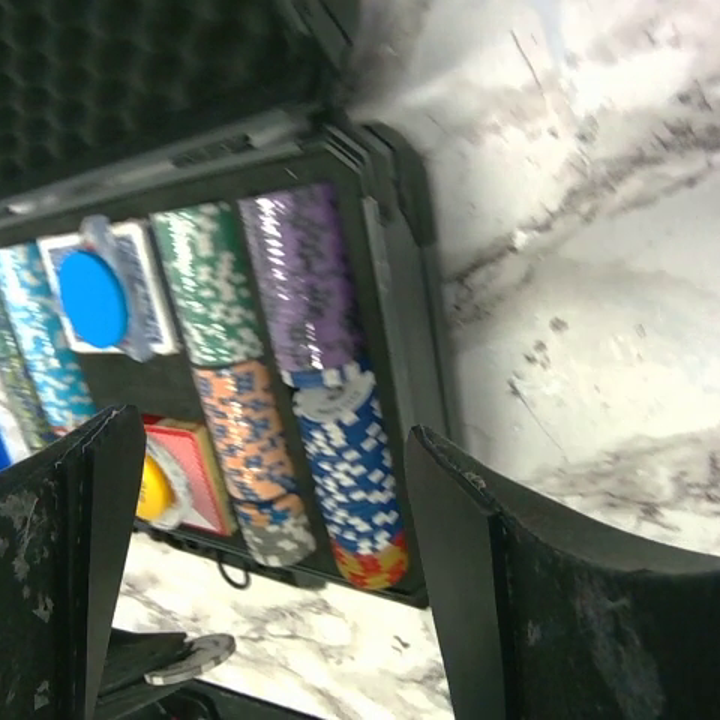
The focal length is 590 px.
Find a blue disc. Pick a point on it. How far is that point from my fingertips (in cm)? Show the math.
Where the fingertips would meet: pixel (269, 441), depth ≈ 14.9 cm
Blue disc: pixel (93, 293), depth ≈ 28.2 cm
Forward = object depth - fingertip depth = 28.2 - 14.9 = 13.3 cm
Right of the fingertips ≈ -9.0 cm
Down from the fingertips ≈ -5.4 cm
Distance = sqrt(forward^2 + right^2 + down^2) = sqrt(13.3^2 + (-9.0)^2 + (-5.4)^2) = 16.9 cm
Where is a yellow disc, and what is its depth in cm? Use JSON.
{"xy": [156, 498], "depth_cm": 31.8}
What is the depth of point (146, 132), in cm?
26.0
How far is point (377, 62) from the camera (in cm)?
23.6
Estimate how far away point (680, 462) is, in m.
0.23
